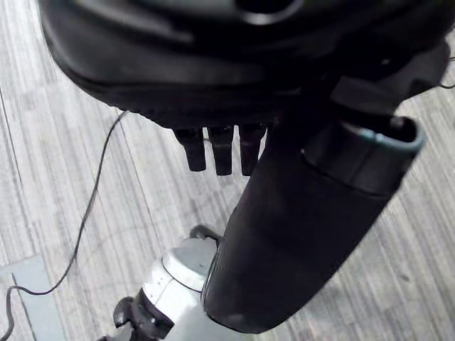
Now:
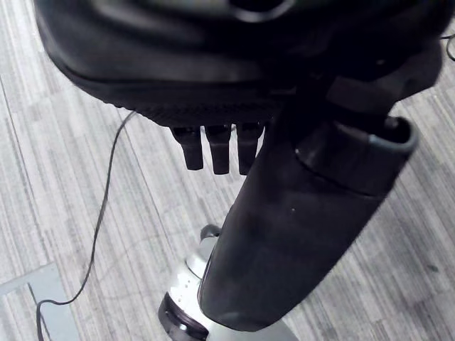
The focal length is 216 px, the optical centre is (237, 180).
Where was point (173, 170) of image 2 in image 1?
[168, 171]
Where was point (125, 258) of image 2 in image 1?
[113, 254]
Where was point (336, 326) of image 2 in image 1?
[312, 327]
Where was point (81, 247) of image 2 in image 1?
[69, 240]
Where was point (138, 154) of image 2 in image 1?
[133, 151]
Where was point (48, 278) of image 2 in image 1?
[33, 269]
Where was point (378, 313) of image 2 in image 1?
[351, 316]
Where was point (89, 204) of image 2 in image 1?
[80, 198]
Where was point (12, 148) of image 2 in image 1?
[2, 135]
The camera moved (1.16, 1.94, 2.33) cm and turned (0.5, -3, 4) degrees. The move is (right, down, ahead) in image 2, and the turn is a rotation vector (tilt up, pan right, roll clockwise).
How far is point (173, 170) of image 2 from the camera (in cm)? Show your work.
Same point in image 1: (168, 171)
Lens distortion: small
Corrected for the turn = (168, 171) rotated by (-0.5, 3, -4) degrees = (180, 177)
Shift in x = 180 - 173 = 7 px, too small to triangulate
Estimated depth ≈ 66.8 cm
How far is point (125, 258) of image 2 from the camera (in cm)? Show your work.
Same point in image 1: (113, 254)
Lens distortion: small
Corrected for the turn = (113, 254) rotated by (-0.5, 3, -4) degrees = (133, 262)
Shift in x = 133 - 125 = 8 px, too small to triangulate
Estimated depth ≈ 64.2 cm
